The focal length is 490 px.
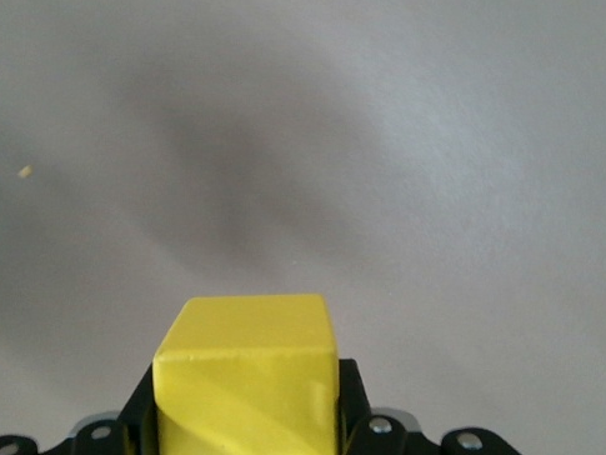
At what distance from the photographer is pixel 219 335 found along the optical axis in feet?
0.454

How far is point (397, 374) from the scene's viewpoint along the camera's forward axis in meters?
0.309

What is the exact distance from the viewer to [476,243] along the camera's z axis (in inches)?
11.22

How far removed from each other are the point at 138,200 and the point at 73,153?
49mm

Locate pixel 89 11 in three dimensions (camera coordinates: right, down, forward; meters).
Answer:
(-0.124, -0.125, 0.269)

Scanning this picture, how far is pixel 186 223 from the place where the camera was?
0.295 meters

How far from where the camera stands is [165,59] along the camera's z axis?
0.895 feet

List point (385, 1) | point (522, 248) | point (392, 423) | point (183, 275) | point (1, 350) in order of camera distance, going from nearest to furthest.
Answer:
1. point (392, 423)
2. point (385, 1)
3. point (522, 248)
4. point (183, 275)
5. point (1, 350)

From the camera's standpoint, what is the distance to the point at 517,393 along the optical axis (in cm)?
30.6

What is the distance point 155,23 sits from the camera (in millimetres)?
268

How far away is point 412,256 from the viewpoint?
290mm

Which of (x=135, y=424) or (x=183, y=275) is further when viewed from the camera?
(x=183, y=275)

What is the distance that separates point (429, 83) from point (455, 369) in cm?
17.4

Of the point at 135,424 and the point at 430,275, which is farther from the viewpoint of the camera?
the point at 430,275

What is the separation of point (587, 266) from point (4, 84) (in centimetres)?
36.3

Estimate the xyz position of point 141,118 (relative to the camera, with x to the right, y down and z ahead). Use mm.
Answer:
(-96, -65, 282)

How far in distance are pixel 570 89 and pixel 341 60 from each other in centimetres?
12.4

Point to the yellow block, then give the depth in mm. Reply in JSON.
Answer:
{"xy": [245, 399], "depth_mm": 130}
